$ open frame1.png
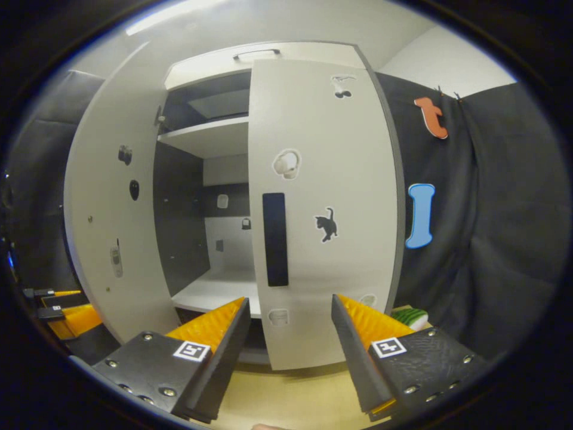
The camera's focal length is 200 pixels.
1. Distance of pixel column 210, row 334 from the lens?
Maybe 8.4 cm.
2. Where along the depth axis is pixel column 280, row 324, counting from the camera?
31.8 cm.
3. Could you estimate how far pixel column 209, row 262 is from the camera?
65.5 cm.
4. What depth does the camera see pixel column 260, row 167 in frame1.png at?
It's 30.4 cm away.
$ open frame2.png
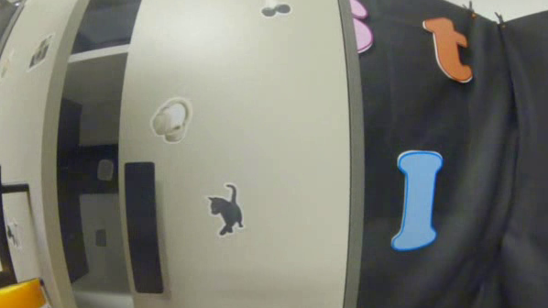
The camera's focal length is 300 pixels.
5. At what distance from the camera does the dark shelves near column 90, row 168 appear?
Roughly 57.7 cm.
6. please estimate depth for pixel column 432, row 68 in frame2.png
It's roughly 71.2 cm from the lens.
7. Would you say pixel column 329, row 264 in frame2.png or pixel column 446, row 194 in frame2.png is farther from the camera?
Pixel column 446, row 194 in frame2.png is farther.
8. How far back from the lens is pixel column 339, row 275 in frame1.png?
Maybe 30.9 cm.
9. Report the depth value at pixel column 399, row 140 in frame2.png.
Looks like 68.9 cm.
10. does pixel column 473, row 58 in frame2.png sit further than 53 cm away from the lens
yes
